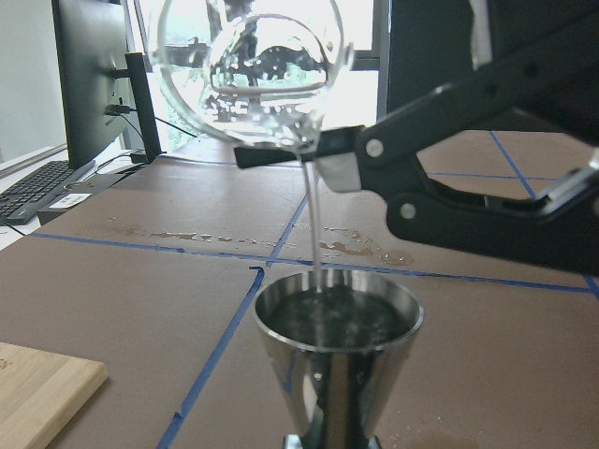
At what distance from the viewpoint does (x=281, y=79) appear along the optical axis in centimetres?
11.5

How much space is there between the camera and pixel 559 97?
10.4cm

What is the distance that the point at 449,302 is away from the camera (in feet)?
1.630

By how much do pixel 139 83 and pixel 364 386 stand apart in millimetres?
1050

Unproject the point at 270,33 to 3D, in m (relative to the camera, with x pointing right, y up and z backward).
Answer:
(-0.007, 0.050, -0.112)

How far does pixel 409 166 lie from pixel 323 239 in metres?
0.527

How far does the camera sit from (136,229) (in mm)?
690

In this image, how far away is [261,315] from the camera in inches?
7.48

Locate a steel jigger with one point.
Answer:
[336, 345]

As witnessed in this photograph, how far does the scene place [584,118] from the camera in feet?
0.342

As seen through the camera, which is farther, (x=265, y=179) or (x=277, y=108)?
(x=265, y=179)

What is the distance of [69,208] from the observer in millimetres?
867

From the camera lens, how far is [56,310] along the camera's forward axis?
0.501 m

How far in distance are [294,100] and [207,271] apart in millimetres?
480

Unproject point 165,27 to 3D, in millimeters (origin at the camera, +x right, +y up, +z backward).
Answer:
(-33, 48, -105)

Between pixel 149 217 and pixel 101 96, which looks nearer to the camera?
pixel 149 217

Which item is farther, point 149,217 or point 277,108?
point 149,217

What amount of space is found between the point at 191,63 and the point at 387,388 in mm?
149
